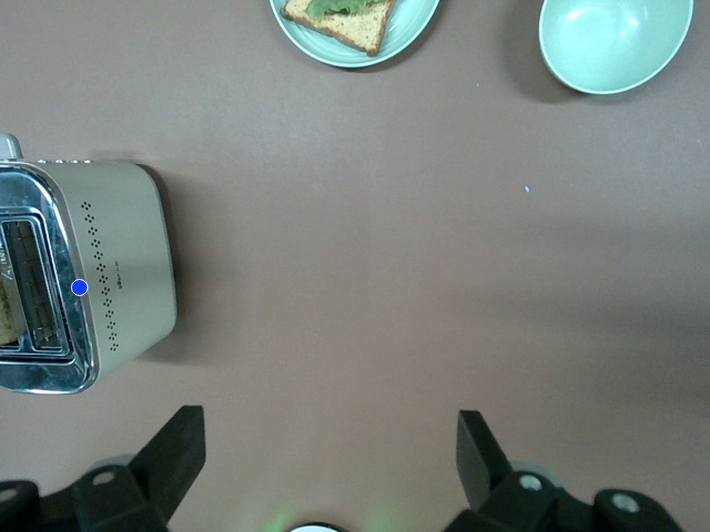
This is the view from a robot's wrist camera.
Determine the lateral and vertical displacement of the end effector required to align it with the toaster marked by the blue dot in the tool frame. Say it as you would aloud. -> Left by twenty-seven centimetres, then up by two centimetres.
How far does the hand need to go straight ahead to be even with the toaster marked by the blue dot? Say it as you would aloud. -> Twenty-seven centimetres.
